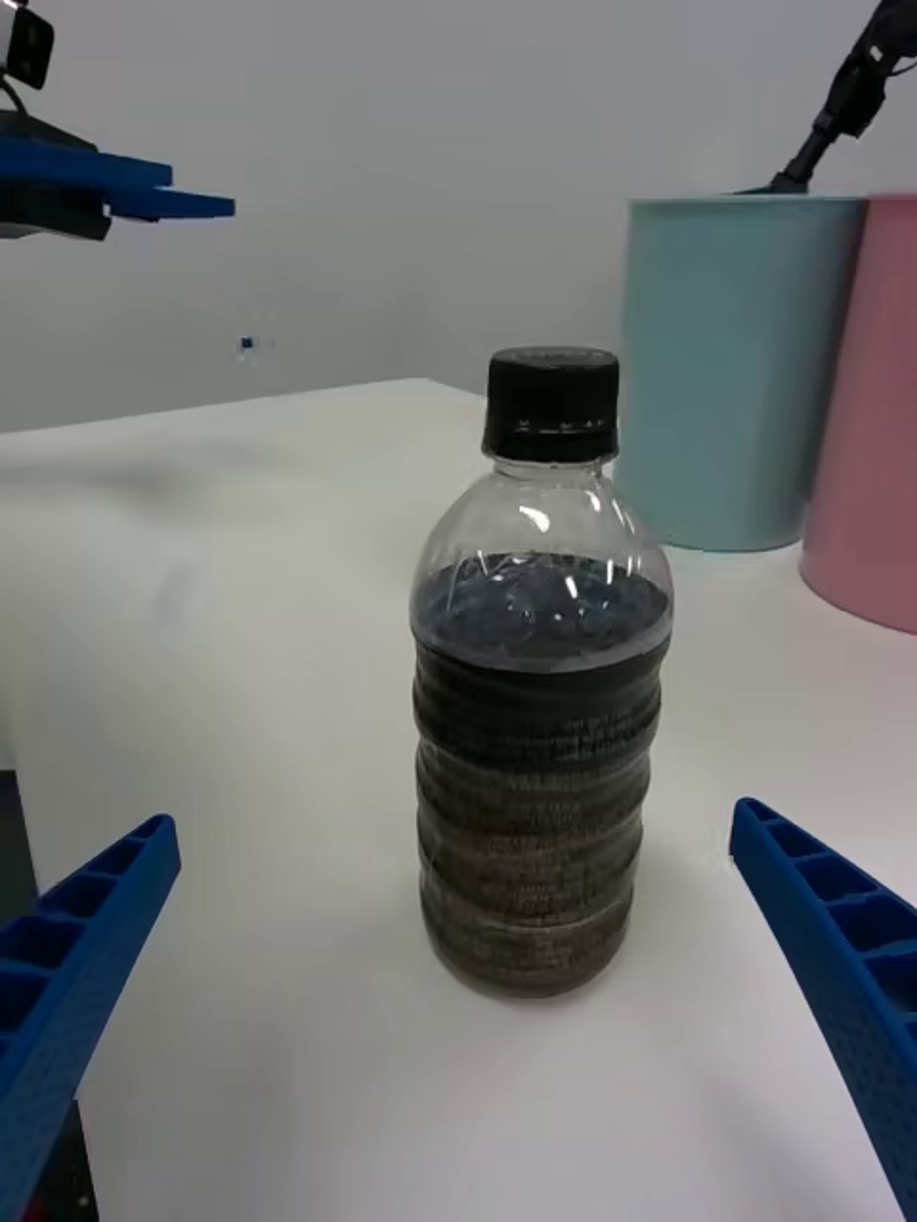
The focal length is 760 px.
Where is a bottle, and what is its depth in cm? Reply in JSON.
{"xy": [545, 688], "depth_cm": 17.3}
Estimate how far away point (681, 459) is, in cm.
51.0
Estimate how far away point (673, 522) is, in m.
0.533
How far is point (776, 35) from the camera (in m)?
1.844
